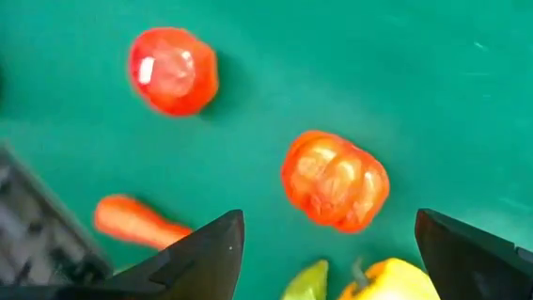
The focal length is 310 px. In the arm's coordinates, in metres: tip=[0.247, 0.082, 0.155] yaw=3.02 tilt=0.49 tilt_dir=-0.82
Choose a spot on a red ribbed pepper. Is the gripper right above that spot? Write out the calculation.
Red ribbed pepper: pixel (335, 181)
Where the gripper would land: (378, 189)
Gap right in the image ≈ -0.026 m
Gap up in the image ≈ 0.007 m
Image right, in the arm's axes = (cos(yaw), sin(yaw)) = (cos(3.02), sin(3.02)) = (-0.993, 0.121)
Image up, in the arm's axes = (-sin(yaw), cos(yaw)) = (-0.121, -0.993)
Move = gap right × image right + gap up × image up = -0.026 × (-0.993, 0.121) + 0.007 × (-0.121, -0.993) = (0.025, -0.010) m
New position = tip + move = (0.247, 0.082) + (0.025, -0.010) = (0.272, 0.072) m
Length of the move = √(0.025² + (-0.010)²) = 0.027 m
Lined up (within 0.02 m)? 0.027 ≥ 0.02, so no
